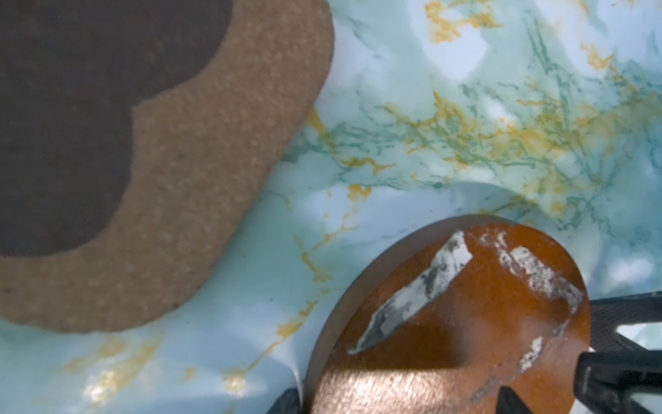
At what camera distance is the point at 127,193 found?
7.5 cm

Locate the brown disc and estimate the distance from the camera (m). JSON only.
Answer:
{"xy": [440, 350], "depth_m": 0.092}

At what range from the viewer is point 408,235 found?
96mm

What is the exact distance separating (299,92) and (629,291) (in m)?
0.165

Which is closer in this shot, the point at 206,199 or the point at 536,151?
the point at 206,199

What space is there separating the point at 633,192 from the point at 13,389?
0.200m

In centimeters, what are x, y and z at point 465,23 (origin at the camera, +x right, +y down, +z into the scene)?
(3.8, -4.8, 8.7)

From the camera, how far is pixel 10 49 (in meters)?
0.068

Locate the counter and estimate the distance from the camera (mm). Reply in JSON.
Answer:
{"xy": [567, 45], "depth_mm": 95}

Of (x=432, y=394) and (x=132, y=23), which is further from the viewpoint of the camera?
(x=432, y=394)

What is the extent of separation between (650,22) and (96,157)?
0.172 m

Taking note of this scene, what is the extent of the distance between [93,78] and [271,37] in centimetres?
3.3

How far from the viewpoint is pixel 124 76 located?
71 mm

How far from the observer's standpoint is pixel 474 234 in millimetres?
88

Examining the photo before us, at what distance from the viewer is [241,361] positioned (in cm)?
9.3

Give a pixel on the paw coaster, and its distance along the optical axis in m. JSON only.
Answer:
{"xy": [211, 172], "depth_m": 0.077}

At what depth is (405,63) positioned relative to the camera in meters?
0.087

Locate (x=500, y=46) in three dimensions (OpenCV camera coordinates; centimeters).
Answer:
(5.0, -4.5, 9.0)

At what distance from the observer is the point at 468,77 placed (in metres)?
0.090
